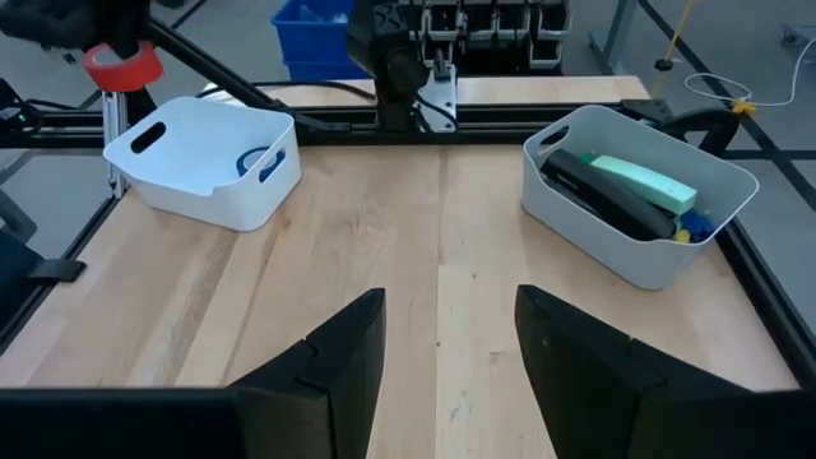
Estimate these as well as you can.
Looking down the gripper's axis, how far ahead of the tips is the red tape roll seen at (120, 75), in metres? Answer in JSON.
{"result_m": 0.326}

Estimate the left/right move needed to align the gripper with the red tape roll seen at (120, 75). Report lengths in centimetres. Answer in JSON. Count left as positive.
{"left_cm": 28.9}

